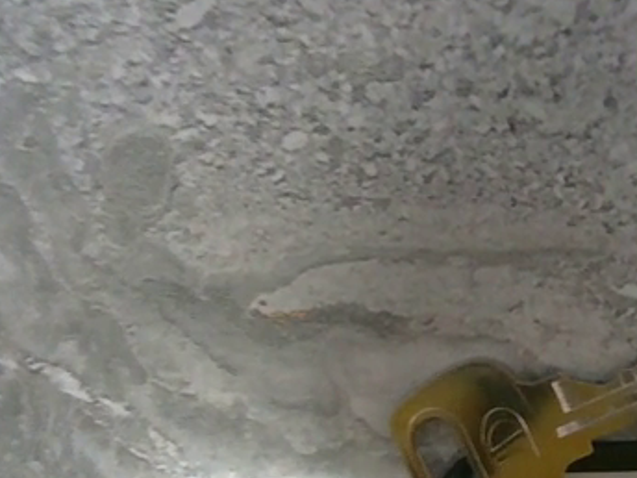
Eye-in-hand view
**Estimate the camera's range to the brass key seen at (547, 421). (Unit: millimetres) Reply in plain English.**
Roughly 94 millimetres from the viewpoint.

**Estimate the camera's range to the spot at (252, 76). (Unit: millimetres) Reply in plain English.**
Roughly 98 millimetres from the viewpoint.

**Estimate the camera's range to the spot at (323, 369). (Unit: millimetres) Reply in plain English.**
Roughly 103 millimetres from the viewpoint.

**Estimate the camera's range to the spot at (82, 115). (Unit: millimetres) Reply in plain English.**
Roughly 105 millimetres from the viewpoint.

